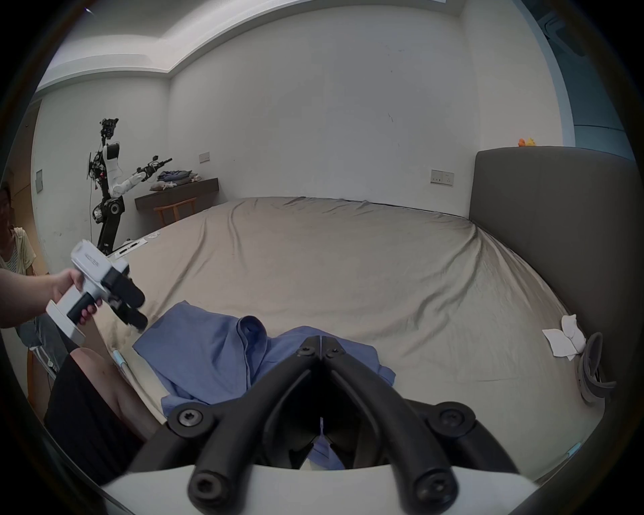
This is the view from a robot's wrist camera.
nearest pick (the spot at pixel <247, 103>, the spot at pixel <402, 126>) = the spot at pixel <402, 126>
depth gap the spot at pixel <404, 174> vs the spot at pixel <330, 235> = 45.4cm
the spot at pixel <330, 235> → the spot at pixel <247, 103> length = 153.6cm
